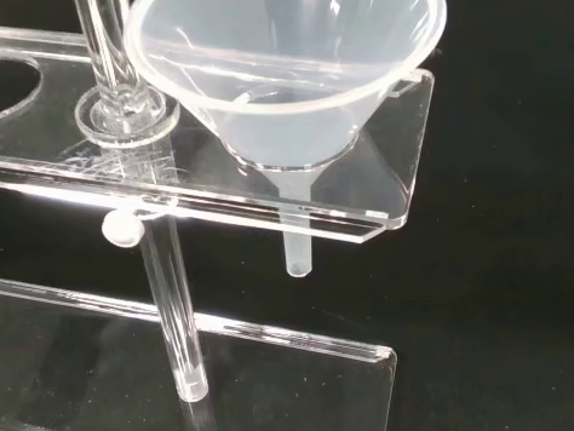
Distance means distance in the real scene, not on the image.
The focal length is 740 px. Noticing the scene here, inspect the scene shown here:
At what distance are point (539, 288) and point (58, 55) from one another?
11.49 inches

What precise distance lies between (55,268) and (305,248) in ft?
0.736

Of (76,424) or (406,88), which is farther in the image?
(76,424)

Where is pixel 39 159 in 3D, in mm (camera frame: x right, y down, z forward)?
(-78, -18, 231)

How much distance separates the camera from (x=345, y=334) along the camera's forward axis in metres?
0.407

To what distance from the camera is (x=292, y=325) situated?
0.412 meters

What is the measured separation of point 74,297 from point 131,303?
35 millimetres

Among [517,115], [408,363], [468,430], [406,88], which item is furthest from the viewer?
[517,115]

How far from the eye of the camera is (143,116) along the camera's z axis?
245 mm

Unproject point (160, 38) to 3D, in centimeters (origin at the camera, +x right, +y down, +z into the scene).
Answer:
(-3.9, -5.4, 22.8)

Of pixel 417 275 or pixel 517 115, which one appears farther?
pixel 517 115

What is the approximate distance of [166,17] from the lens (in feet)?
0.756

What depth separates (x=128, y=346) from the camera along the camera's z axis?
40.1cm

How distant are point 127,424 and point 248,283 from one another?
0.109m

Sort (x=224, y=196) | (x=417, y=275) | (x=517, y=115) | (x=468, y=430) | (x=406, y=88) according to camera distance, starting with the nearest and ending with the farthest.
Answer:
1. (x=224, y=196)
2. (x=406, y=88)
3. (x=468, y=430)
4. (x=417, y=275)
5. (x=517, y=115)

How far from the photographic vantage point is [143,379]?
1.265 feet

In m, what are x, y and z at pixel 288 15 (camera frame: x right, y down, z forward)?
(0.000, -0.067, 0.249)

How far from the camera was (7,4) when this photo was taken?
0.678 m

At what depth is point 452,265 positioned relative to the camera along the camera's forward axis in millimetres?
441

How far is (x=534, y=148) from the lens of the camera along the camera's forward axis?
513 millimetres

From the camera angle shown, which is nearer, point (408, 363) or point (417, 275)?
point (408, 363)

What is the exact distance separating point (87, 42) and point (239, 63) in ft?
0.171

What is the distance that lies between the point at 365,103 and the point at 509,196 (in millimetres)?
305
